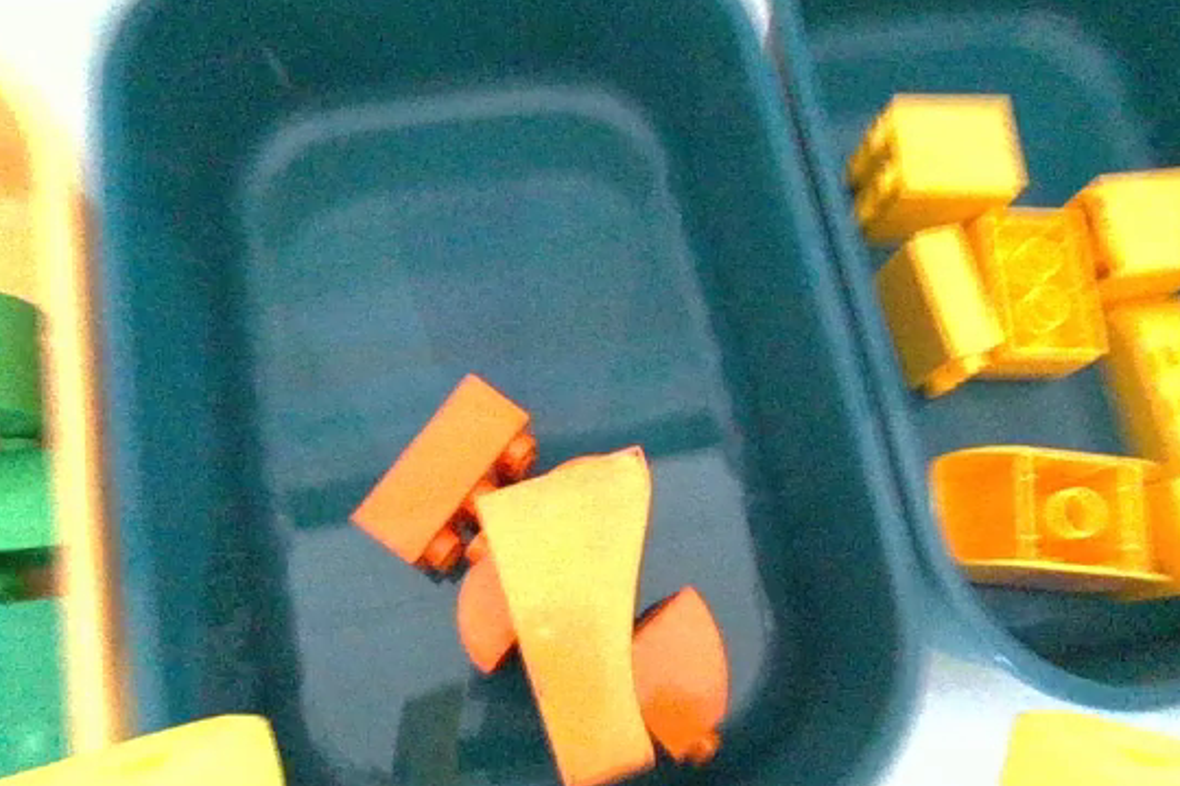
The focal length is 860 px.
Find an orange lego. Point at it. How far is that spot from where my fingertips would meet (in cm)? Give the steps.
Where the fingertips would meet: pixel (639, 761), depth ≈ 9.3 cm
Orange lego: pixel (477, 444), depth ≈ 21.9 cm
Ahead = object depth - fingertip depth = 21.9 - 9.3 = 12.6 cm
Right of the fingertips ≈ -4.0 cm
Down from the fingertips ≈ -3.3 cm
Total distance = √(ahead² + right² + down²) = √(12.6² + (-4.0)² + (-3.3)²) = 13.6 cm
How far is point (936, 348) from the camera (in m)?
0.253
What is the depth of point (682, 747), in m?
0.206
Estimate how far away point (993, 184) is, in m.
0.261
